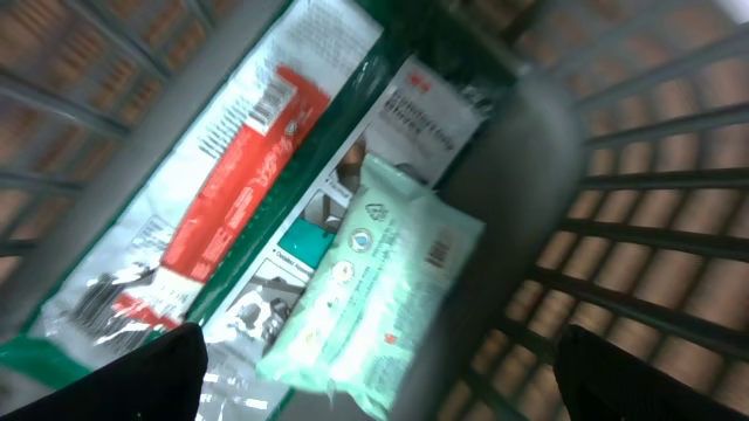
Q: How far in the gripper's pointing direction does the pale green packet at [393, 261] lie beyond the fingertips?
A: 0.111 m along the approach axis.
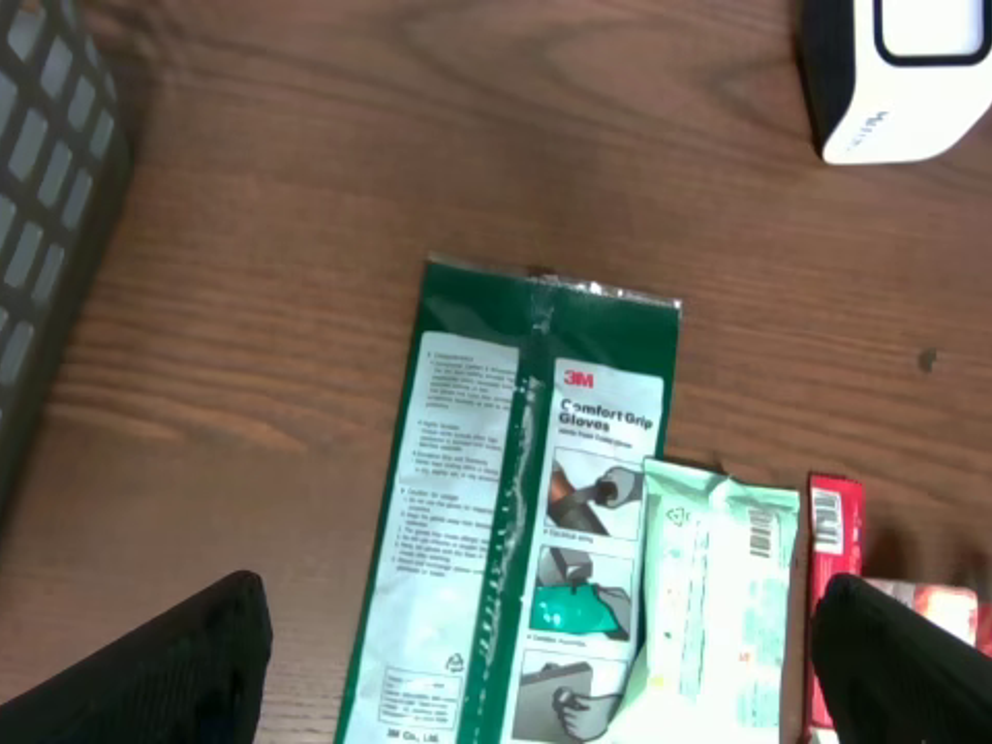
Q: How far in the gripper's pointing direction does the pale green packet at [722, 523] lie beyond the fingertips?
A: 0.192 m along the approach axis.
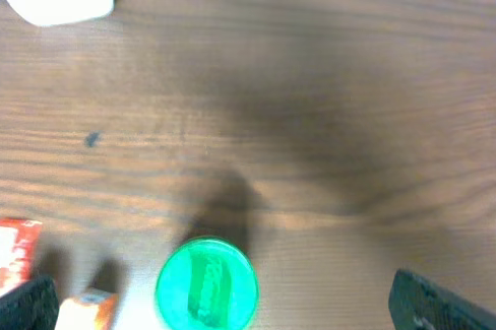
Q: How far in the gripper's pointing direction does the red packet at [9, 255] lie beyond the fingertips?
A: 0.152 m along the approach axis.
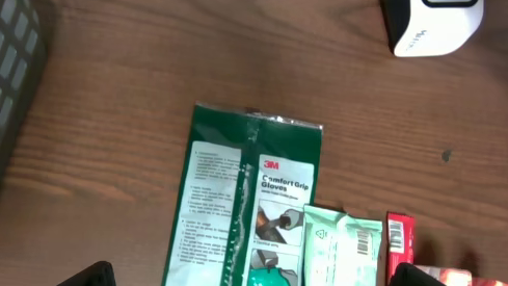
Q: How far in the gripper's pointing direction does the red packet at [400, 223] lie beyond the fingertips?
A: 0.222 m along the approach axis.
